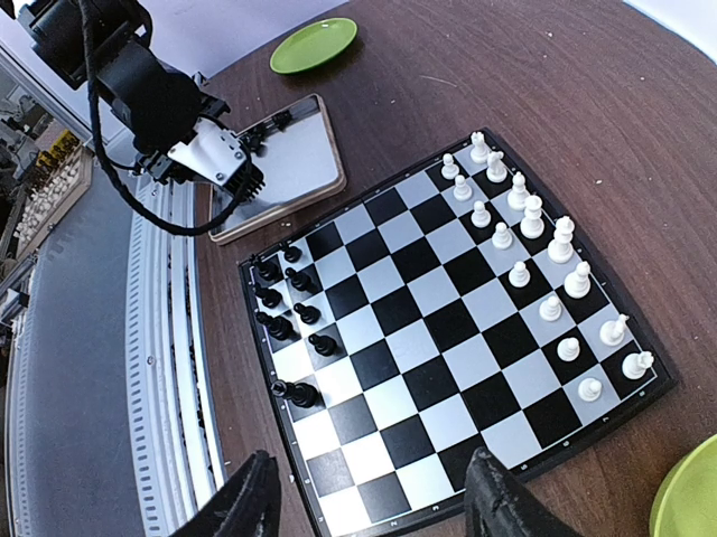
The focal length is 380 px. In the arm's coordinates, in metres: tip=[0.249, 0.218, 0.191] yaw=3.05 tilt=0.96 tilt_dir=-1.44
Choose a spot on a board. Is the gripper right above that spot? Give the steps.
Board: at (444, 368)
Spot straight below the gripper: (445, 460)
Error right in the image ≈ 0.003 m
Error up in the image ≈ 0.066 m
Image right, in the arm's axes = (cos(yaw), sin(yaw)) = (cos(3.05), sin(3.05)) = (-0.996, 0.091)
Image up, in the arm's axes = (-sin(yaw), cos(yaw)) = (-0.091, -0.996)
Move = error right × image right + error up × image up = 0.003 × (-0.996, 0.091) + 0.066 × (-0.091, -0.996) = (-0.009, -0.065) m
Target = tip + move = (0.249, 0.218) + (-0.009, -0.065) = (0.240, 0.153) m
Length of the move = √((-0.009)² + (-0.065)²) = 0.066 m
Lined up (within 0.02 m)? 0.066 ≥ 0.02, so no
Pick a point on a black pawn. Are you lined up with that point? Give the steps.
Black pawn: at (303, 394)
Spot straight below the gripper: (445, 460)
Error right in the image ≈ -0.103 m
Error up in the image ≈ 0.053 m
Image right, in the arm's axes = (cos(yaw), sin(yaw)) = (cos(3.05), sin(3.05)) = (-0.996, 0.091)
Image up, in the arm's axes = (-sin(yaw), cos(yaw)) = (-0.091, -0.996)
Move = error right × image right + error up × image up = -0.103 × (-0.996, 0.091) + 0.053 × (-0.091, -0.996) = (0.098, -0.062) m
Target = tip + move = (0.249, 0.218) + (0.098, -0.062) = (0.347, 0.156) m
Length of the move = √(0.098² + (-0.062)²) = 0.116 m
Lined up (within 0.02 m)? 0.116 ≥ 0.02, so no
